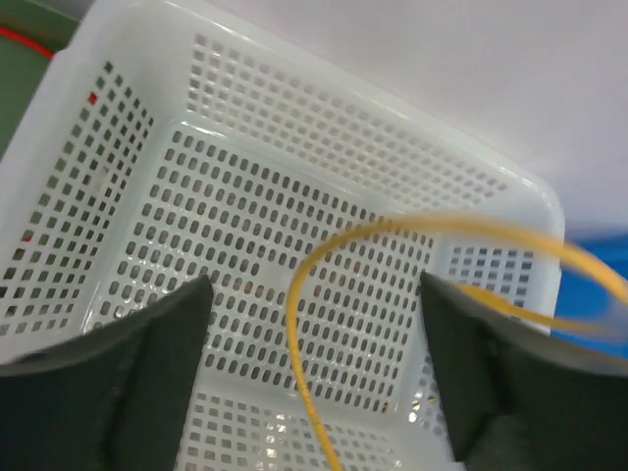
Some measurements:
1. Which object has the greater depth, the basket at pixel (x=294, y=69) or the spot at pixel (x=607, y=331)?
spot at pixel (x=607, y=331)
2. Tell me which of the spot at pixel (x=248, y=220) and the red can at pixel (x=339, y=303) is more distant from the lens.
not in the image
